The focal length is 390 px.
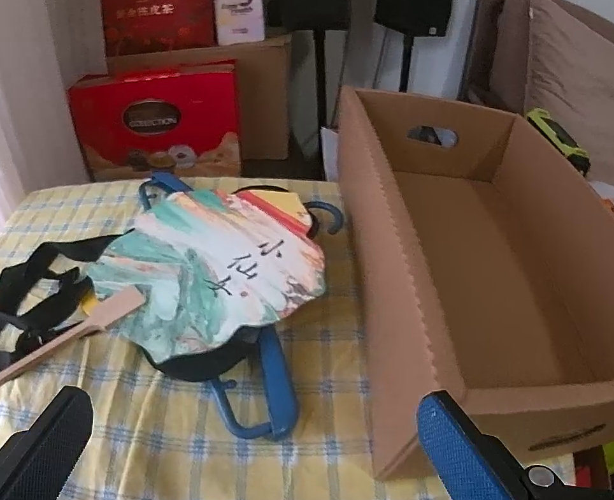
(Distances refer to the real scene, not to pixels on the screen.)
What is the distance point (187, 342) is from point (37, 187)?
0.45 meters

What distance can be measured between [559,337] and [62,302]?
0.45 metres

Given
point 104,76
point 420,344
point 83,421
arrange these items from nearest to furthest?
point 83,421 < point 420,344 < point 104,76

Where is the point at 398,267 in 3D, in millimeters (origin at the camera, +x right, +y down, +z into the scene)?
(52, 9, 221)

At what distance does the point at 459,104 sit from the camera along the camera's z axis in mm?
434

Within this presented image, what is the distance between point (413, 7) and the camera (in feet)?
2.50

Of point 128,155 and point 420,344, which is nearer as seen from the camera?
point 420,344

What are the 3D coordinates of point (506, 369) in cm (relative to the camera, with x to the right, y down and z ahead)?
(16.6, 9.3, 28.3)

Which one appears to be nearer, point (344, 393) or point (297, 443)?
point (297, 443)

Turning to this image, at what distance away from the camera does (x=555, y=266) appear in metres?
0.36

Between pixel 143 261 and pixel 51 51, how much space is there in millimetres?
433

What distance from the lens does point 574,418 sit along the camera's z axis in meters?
0.16

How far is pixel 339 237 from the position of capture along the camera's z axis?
15.47 inches

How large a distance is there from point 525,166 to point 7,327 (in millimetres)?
590

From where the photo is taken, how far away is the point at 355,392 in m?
0.27

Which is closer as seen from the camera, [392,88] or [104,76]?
[104,76]

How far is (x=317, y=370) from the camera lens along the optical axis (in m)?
0.28

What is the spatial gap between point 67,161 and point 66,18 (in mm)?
283

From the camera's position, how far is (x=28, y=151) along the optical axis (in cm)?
47.9

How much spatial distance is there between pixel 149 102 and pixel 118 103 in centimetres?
6.2

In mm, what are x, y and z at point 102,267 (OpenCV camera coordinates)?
(-172, 13, 301)

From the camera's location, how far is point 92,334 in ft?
0.92

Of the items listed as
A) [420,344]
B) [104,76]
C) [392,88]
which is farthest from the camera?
[392,88]
